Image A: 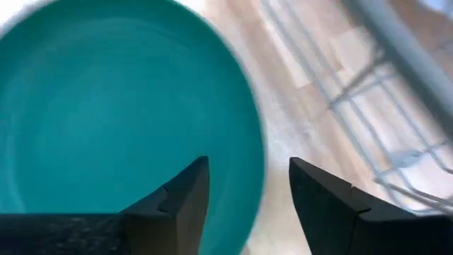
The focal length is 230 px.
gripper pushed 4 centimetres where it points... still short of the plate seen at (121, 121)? yes
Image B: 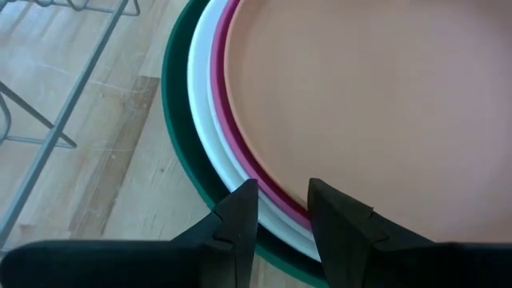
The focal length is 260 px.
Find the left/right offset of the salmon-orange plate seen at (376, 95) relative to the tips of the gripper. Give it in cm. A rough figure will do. right: 5 centimetres
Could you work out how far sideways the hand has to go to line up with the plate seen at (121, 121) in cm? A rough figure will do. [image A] left: 10 centimetres
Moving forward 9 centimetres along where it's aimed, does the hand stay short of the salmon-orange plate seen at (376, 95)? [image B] no
